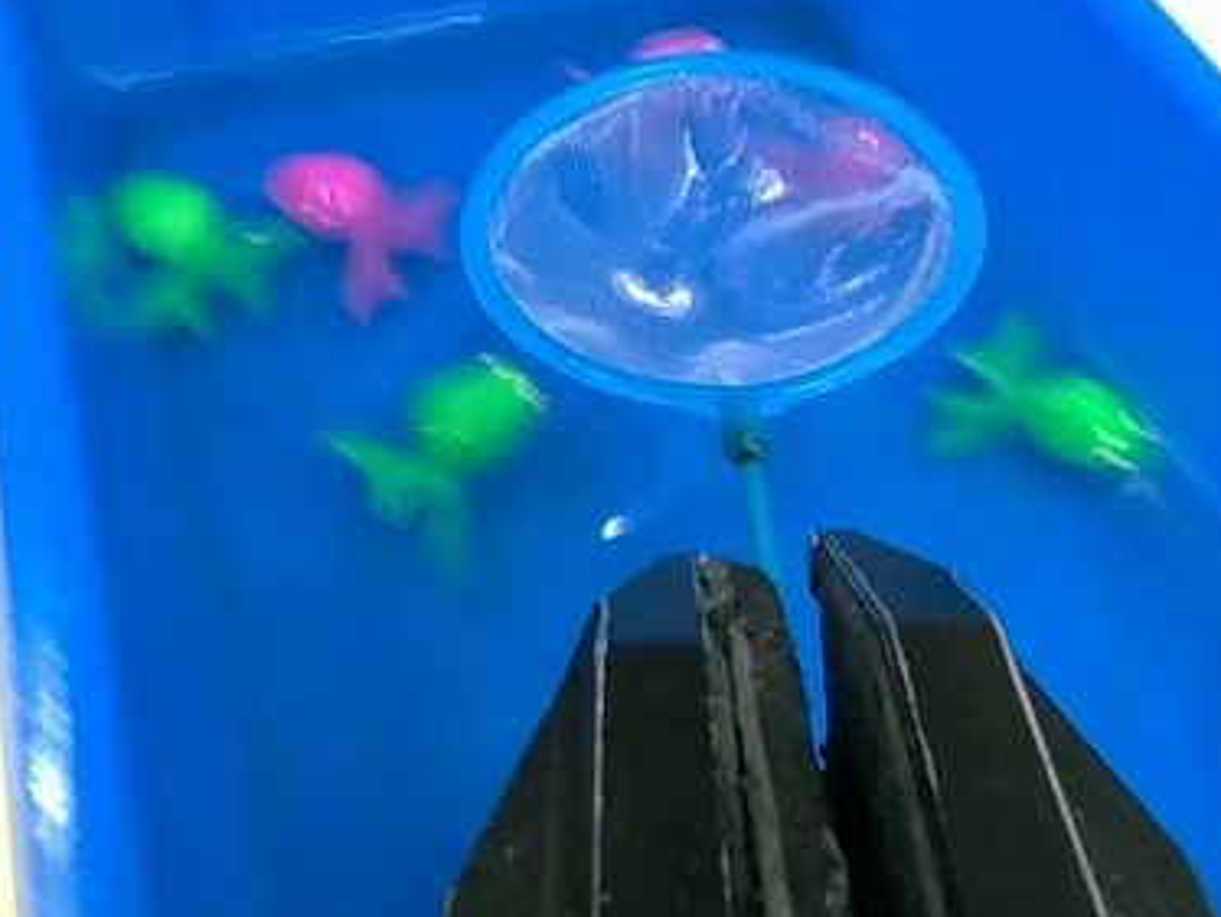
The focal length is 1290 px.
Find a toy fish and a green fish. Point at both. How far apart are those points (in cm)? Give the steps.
Toy fish: at (475, 409), depth ~ 20.8 cm
Green fish: at (155, 236), depth ~ 22.7 cm
Offset in the image plane ~ 6.8 cm
Depth offset = 22.7 - 20.8 = 1.9 cm
Total distance = sqrt(offset in the image plane**2 + depth offset**2) = sqrt(6.8**2 + 1.9**2) = 7.1 cm
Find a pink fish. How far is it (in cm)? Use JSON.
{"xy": [337, 197], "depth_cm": 23.7}
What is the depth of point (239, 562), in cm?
19.9
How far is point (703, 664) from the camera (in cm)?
7.4
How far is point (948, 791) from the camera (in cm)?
6.4
